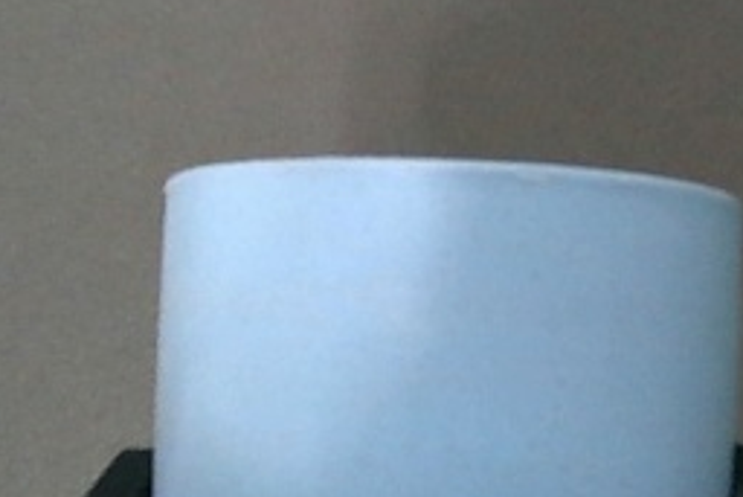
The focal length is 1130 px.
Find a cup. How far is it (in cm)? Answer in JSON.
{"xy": [451, 379], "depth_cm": 11.6}
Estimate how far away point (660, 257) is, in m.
0.125
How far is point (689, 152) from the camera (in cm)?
24.7
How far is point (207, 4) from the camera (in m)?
0.244
